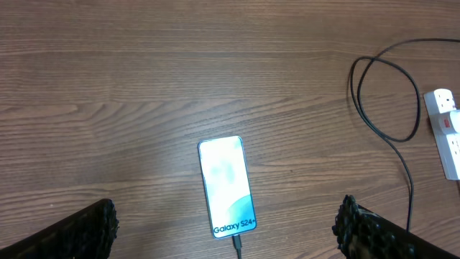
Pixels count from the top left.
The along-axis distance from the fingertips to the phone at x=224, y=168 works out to 25.1 cm.
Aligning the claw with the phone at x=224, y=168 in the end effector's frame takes 1.0 cm to the left and 15.7 cm down.
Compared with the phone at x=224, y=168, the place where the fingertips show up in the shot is lower.
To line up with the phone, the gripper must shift left.
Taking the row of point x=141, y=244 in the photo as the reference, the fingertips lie above it.
